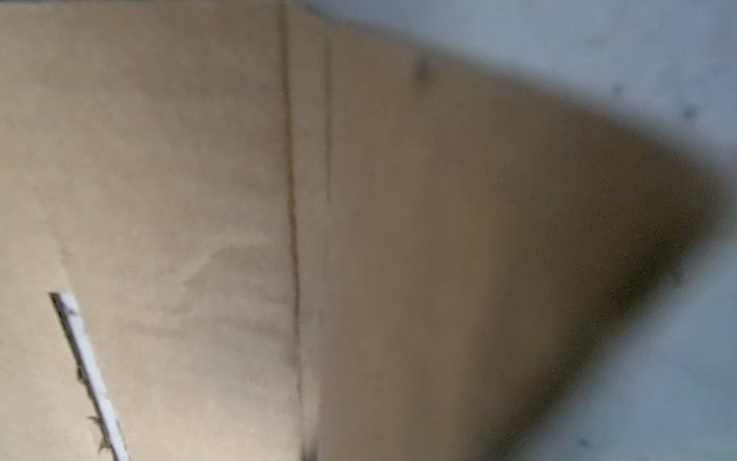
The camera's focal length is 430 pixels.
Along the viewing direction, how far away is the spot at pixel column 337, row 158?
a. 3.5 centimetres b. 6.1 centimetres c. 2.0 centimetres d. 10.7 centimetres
b.
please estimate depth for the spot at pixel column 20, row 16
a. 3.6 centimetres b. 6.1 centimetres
b.
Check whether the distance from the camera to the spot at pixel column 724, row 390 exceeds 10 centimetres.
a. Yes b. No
b.
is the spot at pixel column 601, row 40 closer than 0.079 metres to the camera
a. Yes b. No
a.
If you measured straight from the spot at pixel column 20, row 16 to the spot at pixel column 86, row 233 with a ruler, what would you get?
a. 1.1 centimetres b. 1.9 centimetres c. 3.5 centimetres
c.
